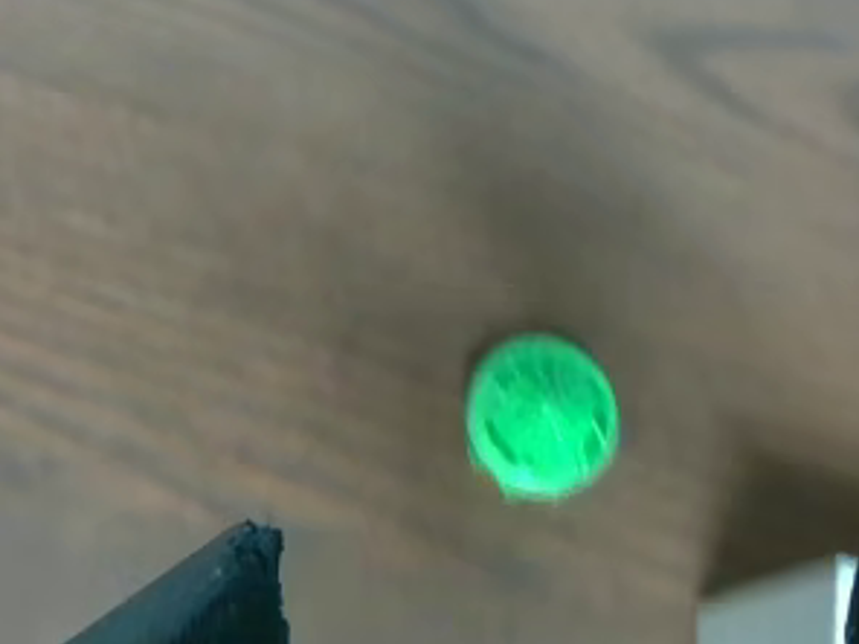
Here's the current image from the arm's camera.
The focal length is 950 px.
How wide is the green disc, for grasping purposes? (in cm) -> 5.1 cm
